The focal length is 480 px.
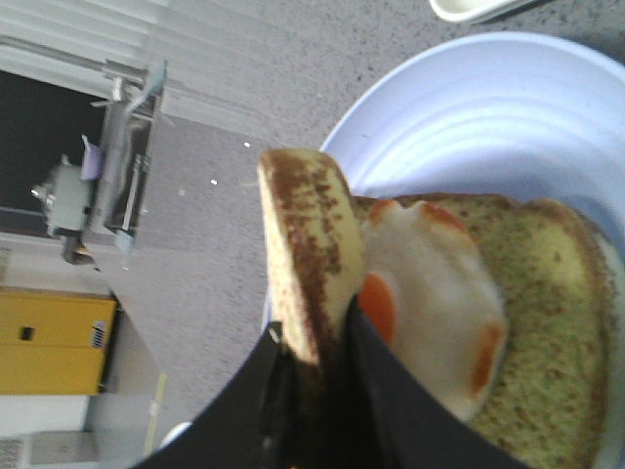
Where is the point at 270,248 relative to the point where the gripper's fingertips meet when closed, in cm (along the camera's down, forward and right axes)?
(-2.6, -0.9, -1.2)

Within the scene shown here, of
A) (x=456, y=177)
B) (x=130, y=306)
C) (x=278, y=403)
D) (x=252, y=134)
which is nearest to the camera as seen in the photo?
(x=278, y=403)

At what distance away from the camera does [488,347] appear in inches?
5.55

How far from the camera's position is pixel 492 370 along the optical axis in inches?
5.53

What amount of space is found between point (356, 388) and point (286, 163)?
0.051 metres

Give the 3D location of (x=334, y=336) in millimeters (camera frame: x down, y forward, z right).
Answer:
(23, 96, 5)

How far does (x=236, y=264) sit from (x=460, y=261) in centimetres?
28.3

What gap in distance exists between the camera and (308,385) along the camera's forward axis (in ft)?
0.301

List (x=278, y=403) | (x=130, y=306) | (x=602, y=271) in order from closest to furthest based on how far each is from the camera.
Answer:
1. (x=278, y=403)
2. (x=602, y=271)
3. (x=130, y=306)

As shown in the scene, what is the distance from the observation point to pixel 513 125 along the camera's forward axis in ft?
0.579

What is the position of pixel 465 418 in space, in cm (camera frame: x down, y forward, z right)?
(5.8, 14.3, 4.6)

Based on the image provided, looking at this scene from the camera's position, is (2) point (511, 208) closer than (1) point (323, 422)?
No

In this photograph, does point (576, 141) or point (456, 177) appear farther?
point (456, 177)

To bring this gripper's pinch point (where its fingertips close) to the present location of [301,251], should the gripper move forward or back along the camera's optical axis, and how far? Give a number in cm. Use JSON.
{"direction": "back", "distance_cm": 1.8}

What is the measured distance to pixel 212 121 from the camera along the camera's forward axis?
1.852 feet

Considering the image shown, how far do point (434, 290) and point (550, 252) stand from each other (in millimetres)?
38

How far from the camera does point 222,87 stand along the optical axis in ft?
1.836

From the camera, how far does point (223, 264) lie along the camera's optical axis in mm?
442

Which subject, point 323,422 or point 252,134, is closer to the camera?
point 323,422

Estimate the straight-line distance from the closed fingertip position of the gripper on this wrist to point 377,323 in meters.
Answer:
0.065

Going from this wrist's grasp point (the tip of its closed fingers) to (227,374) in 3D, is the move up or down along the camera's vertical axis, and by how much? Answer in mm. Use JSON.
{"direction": "down", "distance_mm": 89}

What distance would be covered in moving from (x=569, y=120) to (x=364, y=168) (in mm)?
110

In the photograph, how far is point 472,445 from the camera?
0.212 feet

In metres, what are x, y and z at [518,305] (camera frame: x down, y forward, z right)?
(0.024, 0.141, 0.061)

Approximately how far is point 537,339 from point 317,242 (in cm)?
7.7

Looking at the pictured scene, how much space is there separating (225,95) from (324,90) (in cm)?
23.9

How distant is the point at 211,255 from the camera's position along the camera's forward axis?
0.475 meters
